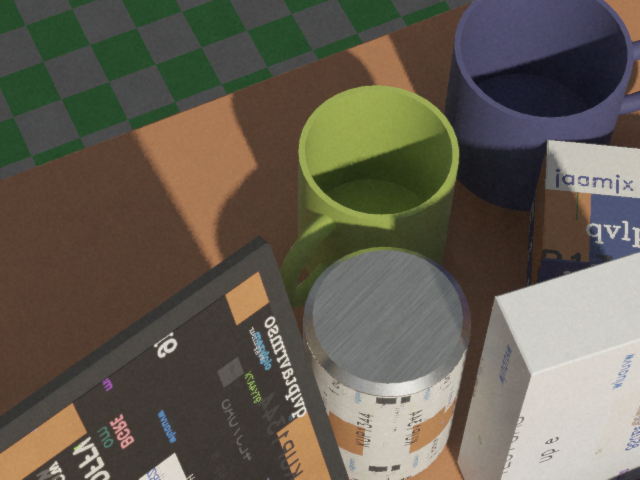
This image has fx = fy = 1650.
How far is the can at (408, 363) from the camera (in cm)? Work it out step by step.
Physical span ≈ 6.7 cm
Edges: (311, 363), (464, 363)
Span in pixels = 464 − 311 = 153 px
Depth = focal length × physical span ÷ span in pixels = 1650 × 6.7 ÷ 153 = 72.3 cm
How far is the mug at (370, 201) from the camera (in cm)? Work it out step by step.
Physical span ≈ 7.5 cm
Edges: (298, 190), (449, 213)
Span in pixels = √((449 − 298)² + (213 − 190)²) = 153 px
Depth = focal length × physical span ÷ span in pixels = 1650 × 7.5 ÷ 153 = 80.9 cm
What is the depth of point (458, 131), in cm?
85.8
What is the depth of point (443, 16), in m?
0.945
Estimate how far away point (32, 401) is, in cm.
61.9
